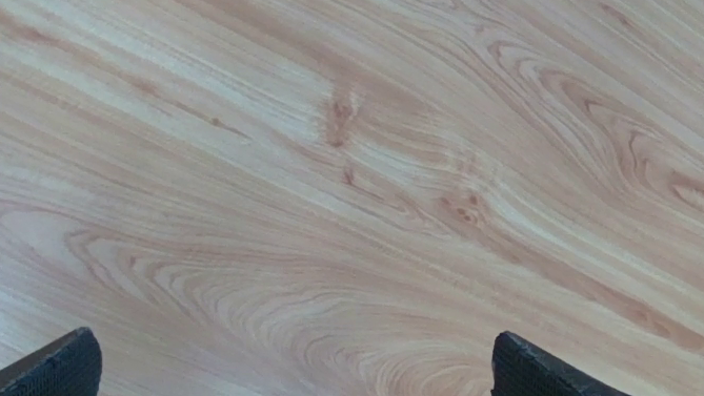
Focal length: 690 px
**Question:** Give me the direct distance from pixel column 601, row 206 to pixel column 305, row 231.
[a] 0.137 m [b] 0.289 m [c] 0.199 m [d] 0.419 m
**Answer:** c

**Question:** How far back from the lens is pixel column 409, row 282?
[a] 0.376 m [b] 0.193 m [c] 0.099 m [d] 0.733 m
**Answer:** a

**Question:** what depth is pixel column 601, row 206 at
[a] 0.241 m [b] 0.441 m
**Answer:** b

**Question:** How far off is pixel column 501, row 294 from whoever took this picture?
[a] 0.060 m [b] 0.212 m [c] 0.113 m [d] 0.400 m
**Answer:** d

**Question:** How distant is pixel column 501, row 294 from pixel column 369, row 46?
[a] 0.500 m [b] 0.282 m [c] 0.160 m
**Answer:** c

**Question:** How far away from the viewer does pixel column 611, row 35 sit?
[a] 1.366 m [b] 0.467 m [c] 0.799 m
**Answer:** b

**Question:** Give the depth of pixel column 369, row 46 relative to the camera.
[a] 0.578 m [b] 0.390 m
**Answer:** b

